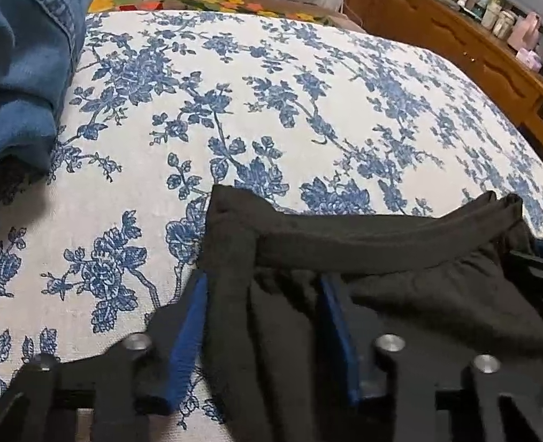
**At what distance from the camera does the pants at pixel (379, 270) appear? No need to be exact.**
~15cm

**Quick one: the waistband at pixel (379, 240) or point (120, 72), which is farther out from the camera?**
point (120, 72)

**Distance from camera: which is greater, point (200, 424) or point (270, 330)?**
point (270, 330)

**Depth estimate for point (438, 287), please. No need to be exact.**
~15cm

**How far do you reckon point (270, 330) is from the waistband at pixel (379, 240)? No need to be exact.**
~7cm

